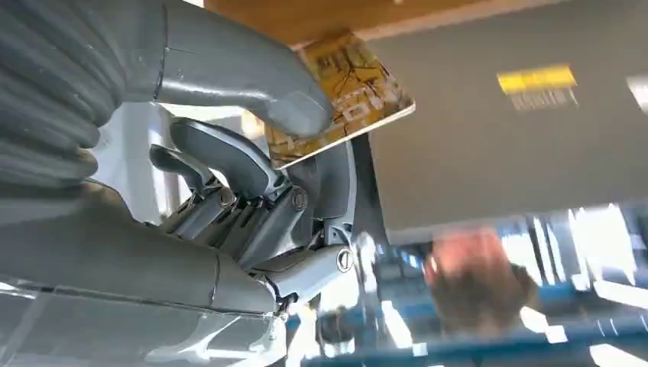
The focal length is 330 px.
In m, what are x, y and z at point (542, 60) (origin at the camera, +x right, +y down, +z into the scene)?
(0.225, -0.130, 0.339)

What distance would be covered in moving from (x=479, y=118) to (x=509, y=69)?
0.067 metres

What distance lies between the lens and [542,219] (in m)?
0.290

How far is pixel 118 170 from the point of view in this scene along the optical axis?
48.80 inches

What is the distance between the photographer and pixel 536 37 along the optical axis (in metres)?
0.347

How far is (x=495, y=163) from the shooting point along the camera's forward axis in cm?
31.0

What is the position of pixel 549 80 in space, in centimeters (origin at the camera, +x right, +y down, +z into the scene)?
(22.8, -10.7, 33.2)

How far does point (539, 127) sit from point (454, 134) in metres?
0.082

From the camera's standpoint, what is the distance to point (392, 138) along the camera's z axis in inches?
12.92

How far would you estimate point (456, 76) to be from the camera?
342mm

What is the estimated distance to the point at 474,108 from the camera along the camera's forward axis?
33.0cm

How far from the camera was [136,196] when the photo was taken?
4.158ft

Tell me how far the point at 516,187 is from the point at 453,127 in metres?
0.080

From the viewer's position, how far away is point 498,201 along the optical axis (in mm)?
299

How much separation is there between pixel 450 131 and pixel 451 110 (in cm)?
2.3

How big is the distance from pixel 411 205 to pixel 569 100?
19.2 cm

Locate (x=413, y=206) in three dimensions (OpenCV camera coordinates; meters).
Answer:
(0.082, 0.019, 0.305)

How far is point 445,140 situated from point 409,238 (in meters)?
0.105
